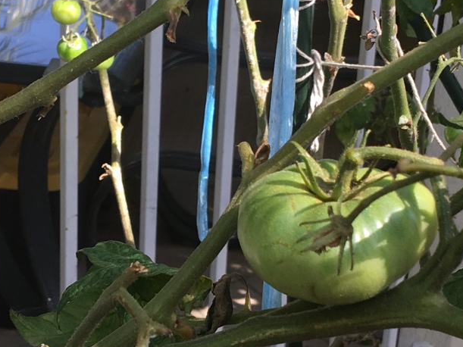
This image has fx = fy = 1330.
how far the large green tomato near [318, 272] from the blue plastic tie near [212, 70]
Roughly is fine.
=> 38 centimeters
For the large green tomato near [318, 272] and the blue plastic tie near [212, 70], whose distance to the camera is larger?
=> The blue plastic tie
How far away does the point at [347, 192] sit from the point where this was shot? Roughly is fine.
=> 62 centimeters
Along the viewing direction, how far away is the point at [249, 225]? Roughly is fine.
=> 63 centimeters
